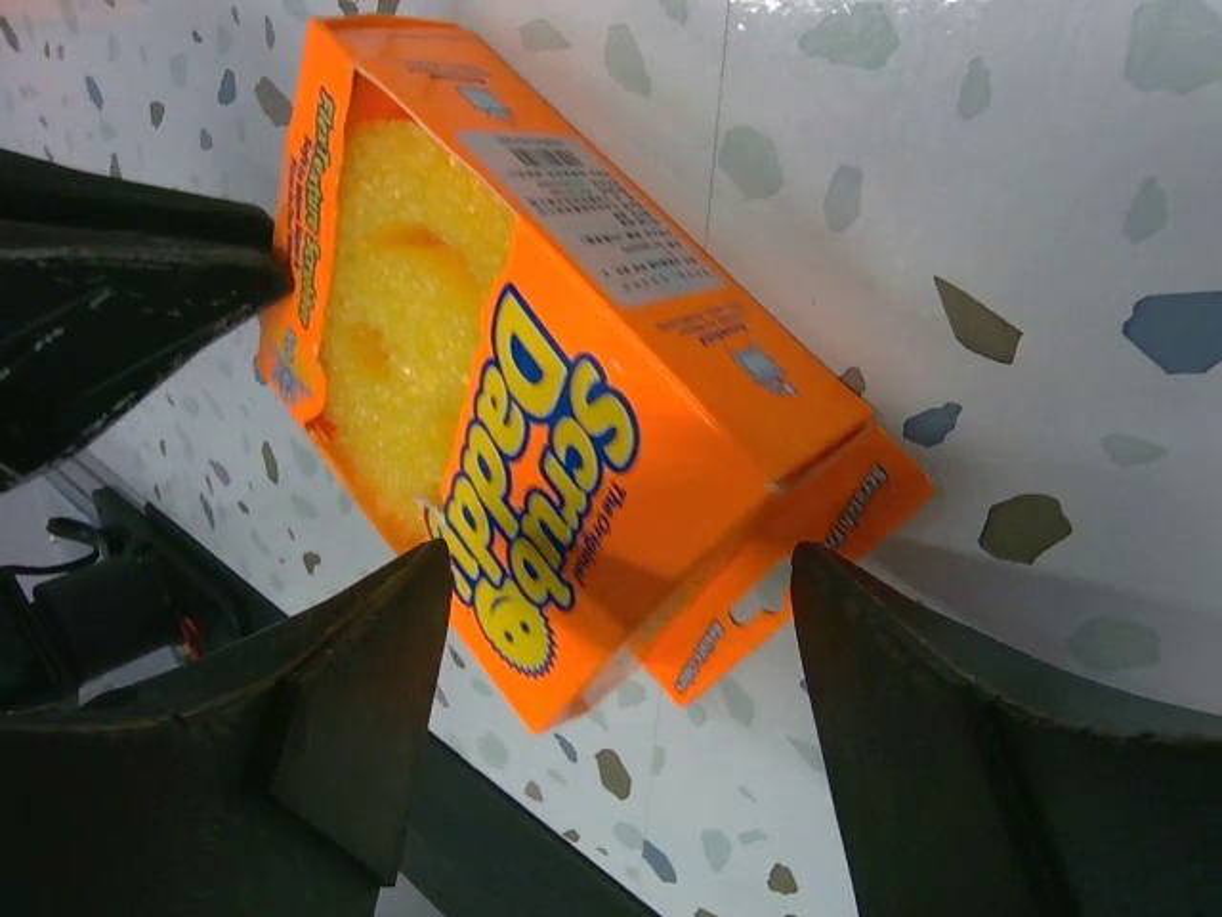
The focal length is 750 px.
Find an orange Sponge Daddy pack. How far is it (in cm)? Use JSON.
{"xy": [537, 383], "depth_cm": 14.1}
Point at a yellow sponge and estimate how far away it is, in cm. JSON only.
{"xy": [422, 237], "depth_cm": 15.6}
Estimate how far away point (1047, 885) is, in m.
0.064
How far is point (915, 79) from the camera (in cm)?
12.1
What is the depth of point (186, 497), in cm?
41.9
